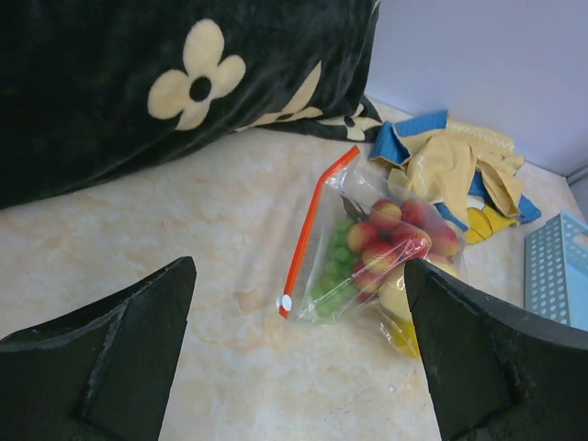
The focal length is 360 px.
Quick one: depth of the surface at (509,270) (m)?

It's 0.626 metres away.

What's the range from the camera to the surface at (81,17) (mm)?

250 millimetres from the camera.

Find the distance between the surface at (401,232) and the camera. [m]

Roughly 0.389 metres from the viewpoint.

